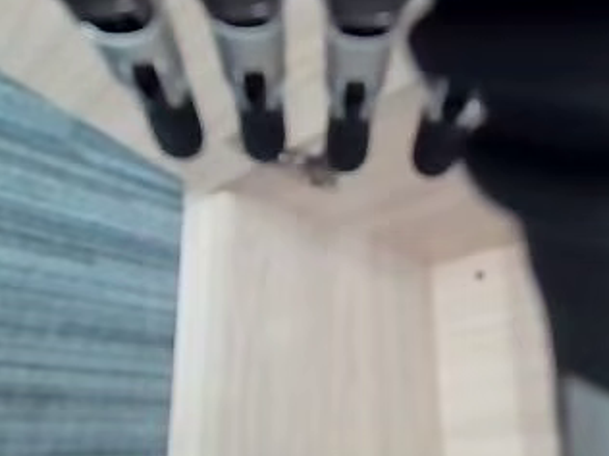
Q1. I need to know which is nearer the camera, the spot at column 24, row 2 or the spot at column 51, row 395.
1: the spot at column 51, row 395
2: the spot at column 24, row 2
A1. 2

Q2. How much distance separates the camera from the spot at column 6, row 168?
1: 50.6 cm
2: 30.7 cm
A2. 1

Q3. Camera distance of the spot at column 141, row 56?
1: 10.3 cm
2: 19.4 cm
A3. 1

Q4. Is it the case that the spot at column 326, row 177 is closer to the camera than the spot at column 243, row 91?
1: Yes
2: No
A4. 2

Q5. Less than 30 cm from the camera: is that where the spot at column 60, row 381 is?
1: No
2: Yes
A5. 1

